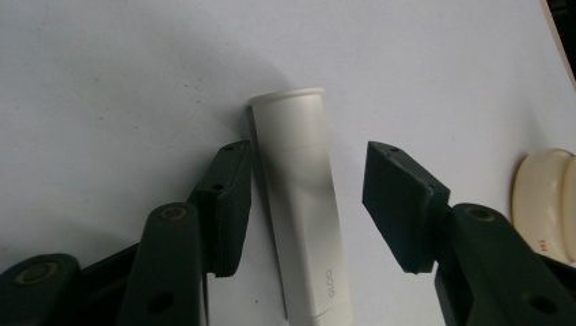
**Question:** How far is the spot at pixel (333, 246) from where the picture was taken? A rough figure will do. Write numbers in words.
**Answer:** ten centimetres

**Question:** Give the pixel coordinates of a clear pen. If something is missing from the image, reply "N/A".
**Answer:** N/A

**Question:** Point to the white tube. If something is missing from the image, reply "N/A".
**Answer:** (302, 204)

